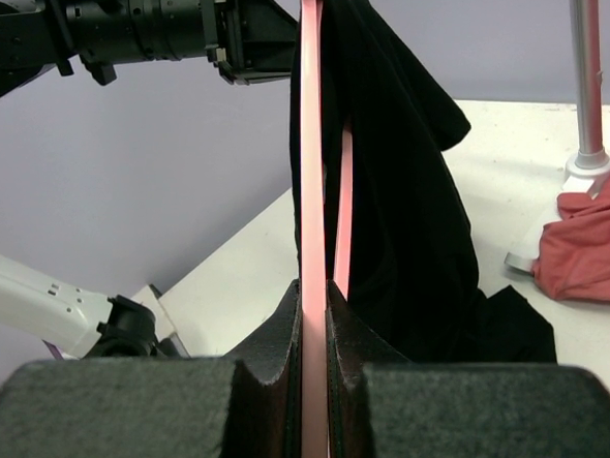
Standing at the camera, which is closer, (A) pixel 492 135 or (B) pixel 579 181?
(B) pixel 579 181

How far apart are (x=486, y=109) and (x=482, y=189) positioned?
0.244m

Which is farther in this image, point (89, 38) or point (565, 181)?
point (565, 181)

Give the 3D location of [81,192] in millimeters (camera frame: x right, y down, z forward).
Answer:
(-386, -62, 710)

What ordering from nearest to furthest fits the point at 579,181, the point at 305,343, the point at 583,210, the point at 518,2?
the point at 305,343
the point at 583,210
the point at 579,181
the point at 518,2

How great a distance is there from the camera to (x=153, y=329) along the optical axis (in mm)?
527

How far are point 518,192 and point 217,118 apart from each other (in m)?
0.553

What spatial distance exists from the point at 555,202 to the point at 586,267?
0.363 feet

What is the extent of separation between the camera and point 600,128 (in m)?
0.457

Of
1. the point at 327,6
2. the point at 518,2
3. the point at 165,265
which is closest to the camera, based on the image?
the point at 327,6

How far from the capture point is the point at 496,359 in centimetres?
36.9

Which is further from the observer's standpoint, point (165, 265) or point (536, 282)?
point (165, 265)

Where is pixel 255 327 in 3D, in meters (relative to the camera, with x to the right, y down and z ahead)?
(-0.072, 0.144, 0.597)

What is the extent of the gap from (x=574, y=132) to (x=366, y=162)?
52.0 centimetres

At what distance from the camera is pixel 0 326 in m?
0.704

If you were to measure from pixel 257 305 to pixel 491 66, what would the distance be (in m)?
0.620

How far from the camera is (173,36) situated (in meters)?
0.319

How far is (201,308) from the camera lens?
0.696 meters

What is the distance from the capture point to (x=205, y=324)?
2.160 feet

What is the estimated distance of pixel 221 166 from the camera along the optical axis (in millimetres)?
830

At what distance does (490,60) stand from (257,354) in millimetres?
833

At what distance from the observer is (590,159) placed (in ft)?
1.572

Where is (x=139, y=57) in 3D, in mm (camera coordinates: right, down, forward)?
(-137, -141, 338)
